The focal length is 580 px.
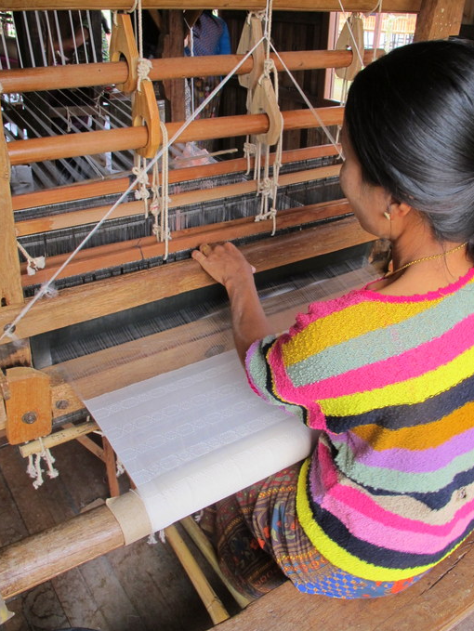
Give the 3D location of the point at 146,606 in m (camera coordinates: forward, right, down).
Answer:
(2.17, -0.34, 1.09)

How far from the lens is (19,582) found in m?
1.07

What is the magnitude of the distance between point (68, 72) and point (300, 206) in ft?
2.96

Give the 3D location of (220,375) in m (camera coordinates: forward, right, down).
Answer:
(1.48, -0.04, 0.15)

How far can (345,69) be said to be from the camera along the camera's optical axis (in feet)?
5.44

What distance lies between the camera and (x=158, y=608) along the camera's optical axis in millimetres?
2179

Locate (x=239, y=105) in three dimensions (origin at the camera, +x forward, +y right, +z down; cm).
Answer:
(676, 3, -249)

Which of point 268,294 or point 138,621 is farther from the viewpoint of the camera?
point 138,621

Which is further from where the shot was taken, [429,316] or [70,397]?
[70,397]

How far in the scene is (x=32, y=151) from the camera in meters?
1.13

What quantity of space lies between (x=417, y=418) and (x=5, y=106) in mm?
2891

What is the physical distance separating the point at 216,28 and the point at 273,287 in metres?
3.56

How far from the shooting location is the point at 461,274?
1.06m

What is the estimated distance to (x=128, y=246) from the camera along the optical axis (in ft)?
4.89

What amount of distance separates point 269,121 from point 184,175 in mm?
251

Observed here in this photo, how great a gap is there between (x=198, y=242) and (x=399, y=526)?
85 cm

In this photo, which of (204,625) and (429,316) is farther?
(204,625)

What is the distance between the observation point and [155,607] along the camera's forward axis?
2179 millimetres

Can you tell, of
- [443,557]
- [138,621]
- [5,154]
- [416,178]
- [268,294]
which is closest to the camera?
[416,178]

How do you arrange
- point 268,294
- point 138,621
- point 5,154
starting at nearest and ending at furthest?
point 5,154 < point 268,294 < point 138,621

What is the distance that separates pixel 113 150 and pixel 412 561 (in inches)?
42.3

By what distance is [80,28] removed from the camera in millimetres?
3555

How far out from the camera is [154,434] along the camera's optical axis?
4.25ft
